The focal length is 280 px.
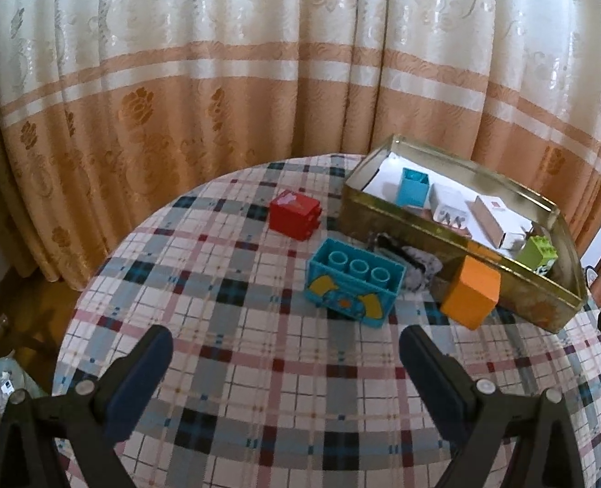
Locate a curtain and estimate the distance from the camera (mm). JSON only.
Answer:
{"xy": [247, 73], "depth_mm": 454}

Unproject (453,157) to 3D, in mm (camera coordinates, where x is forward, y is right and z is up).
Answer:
(349, 223, 126)

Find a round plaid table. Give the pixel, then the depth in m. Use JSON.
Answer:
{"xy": [275, 394], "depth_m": 0.153}

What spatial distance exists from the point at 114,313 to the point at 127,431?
0.143 m

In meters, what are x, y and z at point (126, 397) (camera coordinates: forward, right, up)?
(0.061, -0.050, -0.045)

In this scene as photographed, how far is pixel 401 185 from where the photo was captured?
11.15 inches

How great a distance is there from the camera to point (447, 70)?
348 mm

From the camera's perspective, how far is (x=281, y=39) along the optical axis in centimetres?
34.8

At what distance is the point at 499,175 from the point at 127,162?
0.670 metres

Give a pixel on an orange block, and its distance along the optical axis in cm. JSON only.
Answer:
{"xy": [471, 293], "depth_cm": 18.3}

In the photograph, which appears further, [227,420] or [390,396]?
[390,396]

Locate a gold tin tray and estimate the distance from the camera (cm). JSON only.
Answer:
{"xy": [389, 213], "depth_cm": 23.9}

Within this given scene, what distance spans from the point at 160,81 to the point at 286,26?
28.7 cm

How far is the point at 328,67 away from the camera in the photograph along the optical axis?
38.5 centimetres

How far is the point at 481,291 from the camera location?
0.588 ft

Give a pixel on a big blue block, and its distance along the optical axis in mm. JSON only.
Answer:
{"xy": [355, 281], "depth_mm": 178}

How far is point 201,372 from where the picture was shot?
0.155 m

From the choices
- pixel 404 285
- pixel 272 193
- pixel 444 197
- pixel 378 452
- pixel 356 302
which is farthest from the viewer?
pixel 272 193

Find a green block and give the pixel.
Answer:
(539, 252)

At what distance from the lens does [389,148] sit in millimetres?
385

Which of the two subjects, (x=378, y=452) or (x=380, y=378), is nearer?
(x=378, y=452)

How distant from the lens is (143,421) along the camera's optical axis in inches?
4.68

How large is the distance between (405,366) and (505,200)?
0.368 meters
